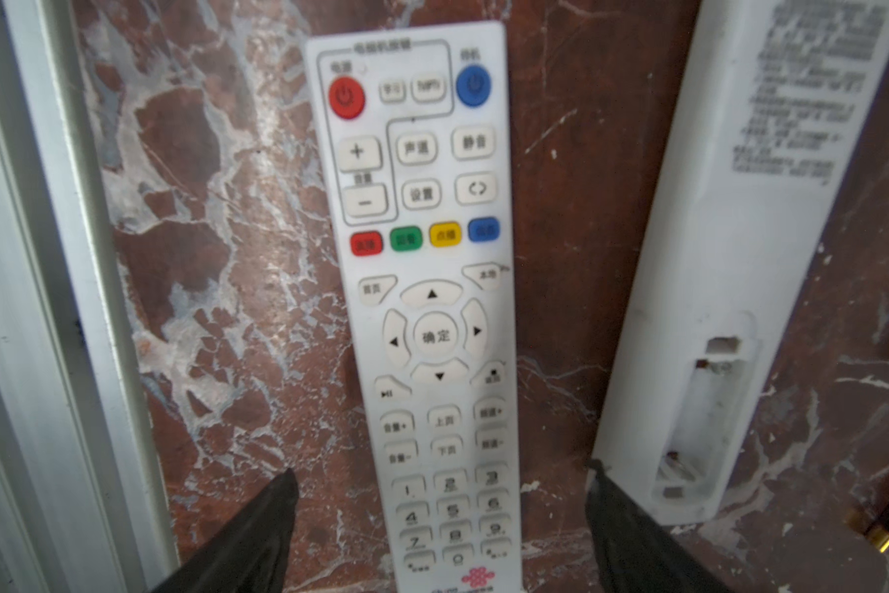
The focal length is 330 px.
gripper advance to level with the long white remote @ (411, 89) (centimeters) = 3.5
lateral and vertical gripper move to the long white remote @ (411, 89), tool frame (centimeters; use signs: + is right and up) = (-0.5, 9.4)
